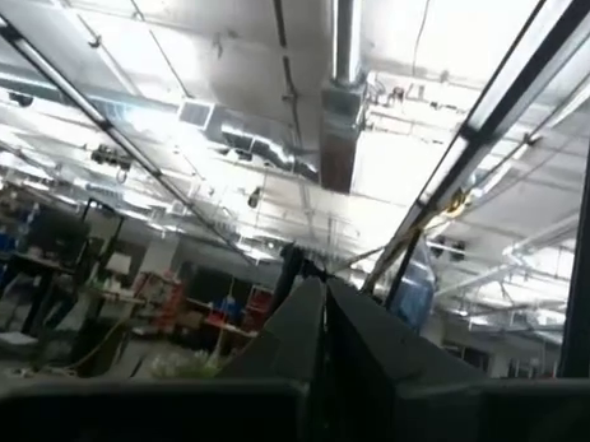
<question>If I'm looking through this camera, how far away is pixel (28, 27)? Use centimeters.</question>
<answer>It's roughly 291.0 centimeters from the lens.</answer>
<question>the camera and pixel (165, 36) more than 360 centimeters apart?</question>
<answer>No.</answer>
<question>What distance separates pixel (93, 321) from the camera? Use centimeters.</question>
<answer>397.5 centimeters, roughly.</answer>
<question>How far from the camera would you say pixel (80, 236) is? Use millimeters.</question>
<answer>It's about 4328 millimeters away.</answer>
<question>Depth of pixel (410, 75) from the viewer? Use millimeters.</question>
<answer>That's 2418 millimeters.</answer>
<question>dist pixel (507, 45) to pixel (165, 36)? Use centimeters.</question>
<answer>Best guess: 205.2 centimeters.</answer>
